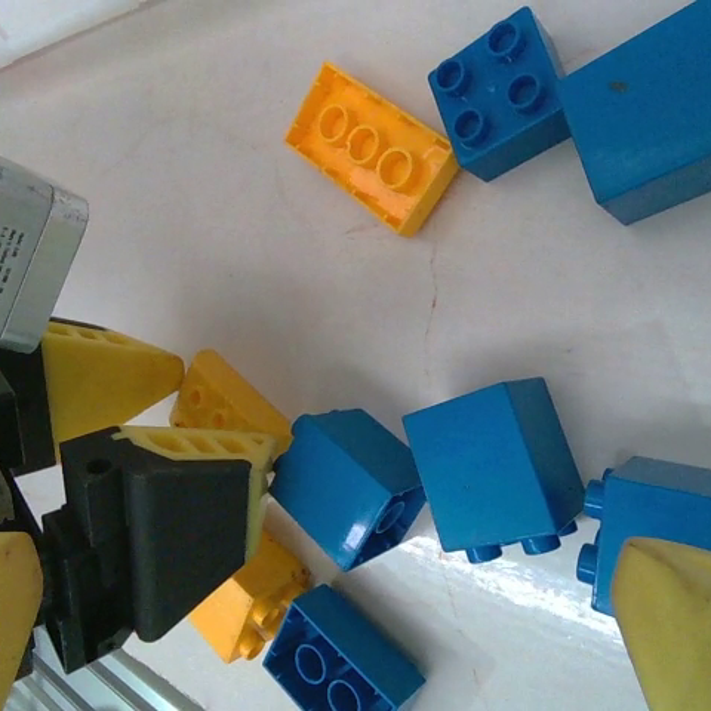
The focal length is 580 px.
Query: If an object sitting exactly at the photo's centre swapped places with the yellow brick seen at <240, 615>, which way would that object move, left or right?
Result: Left
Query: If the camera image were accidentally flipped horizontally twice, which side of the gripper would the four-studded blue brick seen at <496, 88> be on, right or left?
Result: Right
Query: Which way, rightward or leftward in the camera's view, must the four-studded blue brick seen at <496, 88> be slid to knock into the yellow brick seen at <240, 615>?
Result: Leftward
